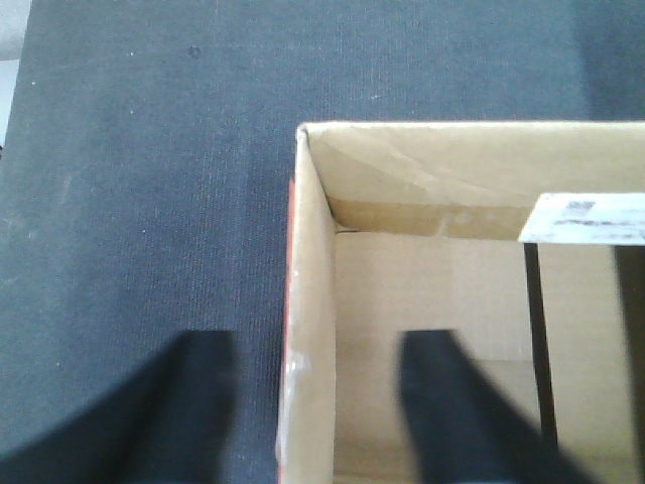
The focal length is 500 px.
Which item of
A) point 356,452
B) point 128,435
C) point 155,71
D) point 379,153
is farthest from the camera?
point 155,71

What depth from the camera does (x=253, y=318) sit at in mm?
313

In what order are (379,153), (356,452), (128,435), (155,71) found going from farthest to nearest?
(155,71) → (356,452) → (379,153) → (128,435)

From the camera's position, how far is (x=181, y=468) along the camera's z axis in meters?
0.07

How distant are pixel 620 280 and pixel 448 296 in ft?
0.32

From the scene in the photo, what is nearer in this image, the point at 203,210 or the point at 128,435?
the point at 128,435

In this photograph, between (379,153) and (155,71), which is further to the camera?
(155,71)

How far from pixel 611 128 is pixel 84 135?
0.32 m

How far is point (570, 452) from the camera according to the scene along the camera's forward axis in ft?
0.85

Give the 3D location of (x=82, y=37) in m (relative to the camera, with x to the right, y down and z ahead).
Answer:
(-0.168, -0.135, 0.372)

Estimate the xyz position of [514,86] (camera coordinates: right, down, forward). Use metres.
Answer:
(0.133, -0.087, 0.326)

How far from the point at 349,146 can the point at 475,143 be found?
46mm

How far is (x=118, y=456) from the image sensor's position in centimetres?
6.7

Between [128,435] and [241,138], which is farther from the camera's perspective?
[241,138]

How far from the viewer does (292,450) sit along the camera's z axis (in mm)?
151

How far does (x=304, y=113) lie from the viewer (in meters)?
0.34

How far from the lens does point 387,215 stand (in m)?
0.28

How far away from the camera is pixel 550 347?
0.28 meters

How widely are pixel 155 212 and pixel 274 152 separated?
8.9 cm

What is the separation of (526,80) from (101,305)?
1.019 feet

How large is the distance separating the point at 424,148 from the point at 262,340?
6.85 inches

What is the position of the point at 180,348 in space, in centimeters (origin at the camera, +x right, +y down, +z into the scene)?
(-2.5, 2.5, 9.6)

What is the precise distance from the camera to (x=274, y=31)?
1.154ft
